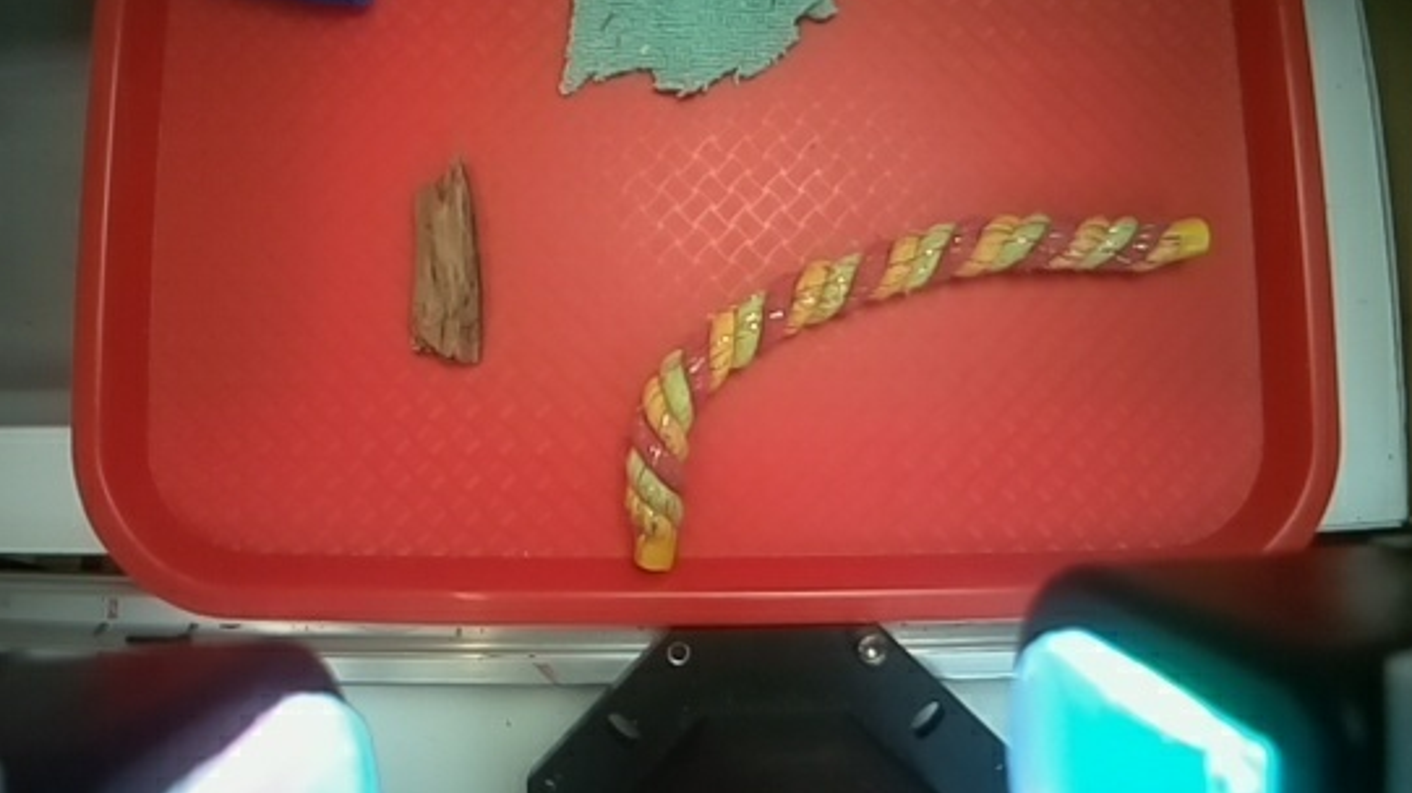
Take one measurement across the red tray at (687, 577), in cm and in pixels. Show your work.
True size ≈ 41.5 cm
Edges: (87, 174), (1316, 174)
Apparent size = 1316 - 87 = 1229 px
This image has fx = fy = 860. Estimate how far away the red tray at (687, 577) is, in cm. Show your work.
Distance from the camera = focal length × true size / apparent size = 860 × 41.5 / 1229 = 29.0 cm
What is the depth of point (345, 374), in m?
0.281
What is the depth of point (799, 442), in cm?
28.0
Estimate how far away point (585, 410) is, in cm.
28.1
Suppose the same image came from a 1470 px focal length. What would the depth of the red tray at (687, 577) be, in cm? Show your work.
Distance from the camera = focal length × true size / apparent size = 1470 × 41.5 / 1229 = 49.6 cm
